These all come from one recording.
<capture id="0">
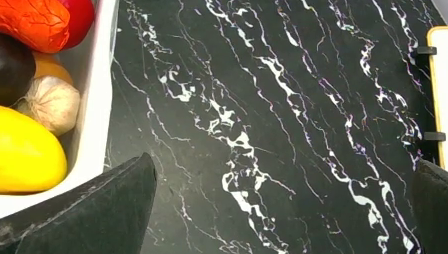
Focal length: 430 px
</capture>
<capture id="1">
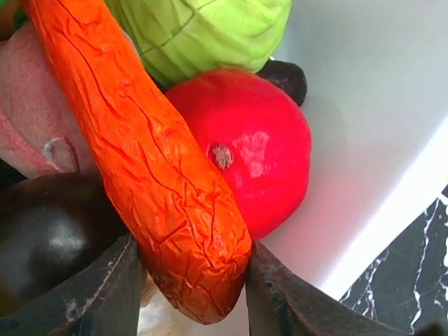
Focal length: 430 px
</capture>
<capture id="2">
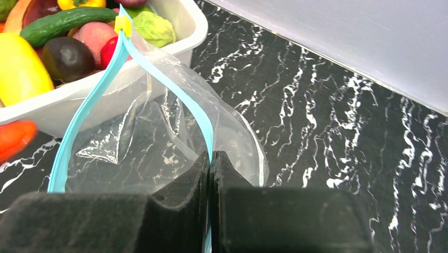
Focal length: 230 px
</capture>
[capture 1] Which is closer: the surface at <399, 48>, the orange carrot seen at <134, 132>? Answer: the orange carrot seen at <134, 132>
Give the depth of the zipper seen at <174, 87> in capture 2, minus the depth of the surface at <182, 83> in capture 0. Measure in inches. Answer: -15.6 inches
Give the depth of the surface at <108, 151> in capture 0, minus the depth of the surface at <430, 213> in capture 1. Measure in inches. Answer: 4.3 inches
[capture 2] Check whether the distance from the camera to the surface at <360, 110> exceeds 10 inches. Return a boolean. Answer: true
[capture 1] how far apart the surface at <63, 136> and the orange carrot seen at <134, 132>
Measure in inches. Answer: ~1.7 inches
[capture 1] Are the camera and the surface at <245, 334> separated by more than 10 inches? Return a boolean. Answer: false
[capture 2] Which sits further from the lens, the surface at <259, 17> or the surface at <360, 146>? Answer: the surface at <259, 17>
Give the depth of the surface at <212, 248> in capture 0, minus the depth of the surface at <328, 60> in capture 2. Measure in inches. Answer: -3.6 inches
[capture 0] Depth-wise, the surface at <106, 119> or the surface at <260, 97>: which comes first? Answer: the surface at <106, 119>
